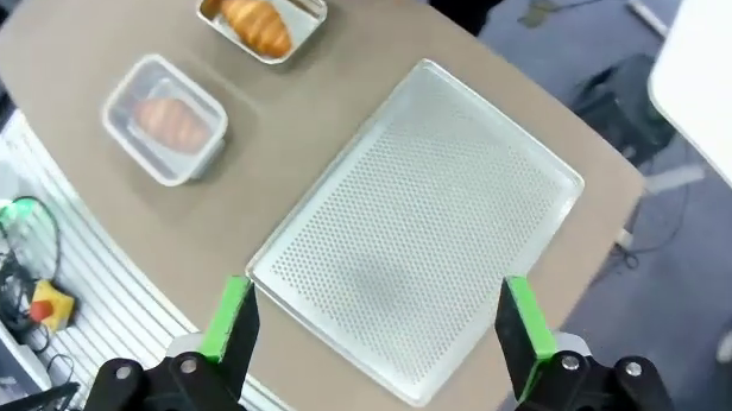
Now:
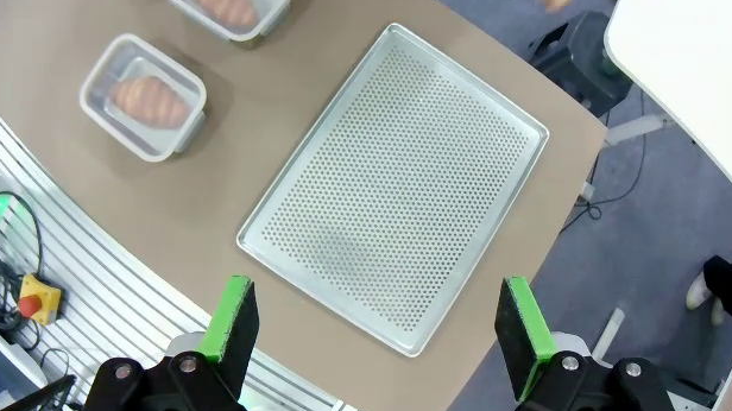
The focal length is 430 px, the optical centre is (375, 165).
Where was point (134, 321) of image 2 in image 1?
[144, 338]
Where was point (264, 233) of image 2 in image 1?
[274, 267]
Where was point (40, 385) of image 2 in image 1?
[44, 388]
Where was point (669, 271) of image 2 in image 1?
[703, 325]
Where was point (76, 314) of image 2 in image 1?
[87, 324]
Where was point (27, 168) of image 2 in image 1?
[53, 175]
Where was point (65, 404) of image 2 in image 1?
[67, 409]
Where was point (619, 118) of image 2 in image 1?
[662, 166]
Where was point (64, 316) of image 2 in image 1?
[75, 325]
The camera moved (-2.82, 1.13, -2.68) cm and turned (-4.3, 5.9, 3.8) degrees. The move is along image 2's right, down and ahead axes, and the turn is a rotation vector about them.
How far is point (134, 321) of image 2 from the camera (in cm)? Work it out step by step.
Match in image 1: (144, 338)
Lens distortion: too large to triangulate
Depth by eye ≈ 66.8 cm
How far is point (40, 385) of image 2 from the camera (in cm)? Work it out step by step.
Match in image 1: (44, 388)
Lens distortion: too large to triangulate
Depth by eye ≈ 58.4 cm
